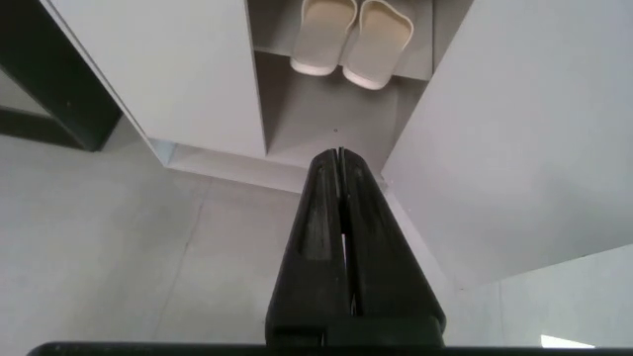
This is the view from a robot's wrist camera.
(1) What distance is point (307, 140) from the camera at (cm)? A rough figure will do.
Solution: In this image, the depth of point (307, 140) is roughly 67 centimeters.
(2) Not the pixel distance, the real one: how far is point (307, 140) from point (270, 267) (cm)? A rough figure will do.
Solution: Between point (307, 140) and point (270, 267), the distance is 28 centimeters.
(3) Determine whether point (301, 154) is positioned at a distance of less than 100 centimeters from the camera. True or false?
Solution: True.
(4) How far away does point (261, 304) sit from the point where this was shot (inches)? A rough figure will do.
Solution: Along the camera's viewing axis, point (261, 304) is 26 inches out.
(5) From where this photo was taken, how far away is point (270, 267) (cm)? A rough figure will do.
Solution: In camera coordinates, point (270, 267) has a depth of 68 centimeters.
